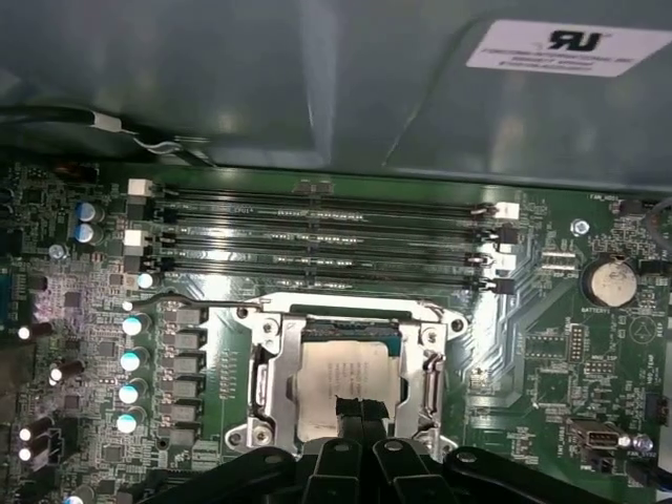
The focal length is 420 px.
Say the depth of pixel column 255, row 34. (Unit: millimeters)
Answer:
From the viewpoint of this photo, pixel column 255, row 34 is 80 mm away.
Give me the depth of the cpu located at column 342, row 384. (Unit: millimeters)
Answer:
The z-distance from the camera to the cpu located at column 342, row 384 is 175 mm.
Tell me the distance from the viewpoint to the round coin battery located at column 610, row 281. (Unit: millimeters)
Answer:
The distance from the camera to the round coin battery located at column 610, row 281 is 180 mm.
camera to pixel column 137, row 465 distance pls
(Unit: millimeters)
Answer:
Pixel column 137, row 465 is at a depth of 183 mm.
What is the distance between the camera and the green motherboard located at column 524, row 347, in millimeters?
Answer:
The distance from the camera to the green motherboard located at column 524, row 347 is 185 mm.
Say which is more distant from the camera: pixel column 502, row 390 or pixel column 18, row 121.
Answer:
Given pixel column 502, row 390 and pixel column 18, row 121, the farther one from the lens is pixel column 502, row 390.
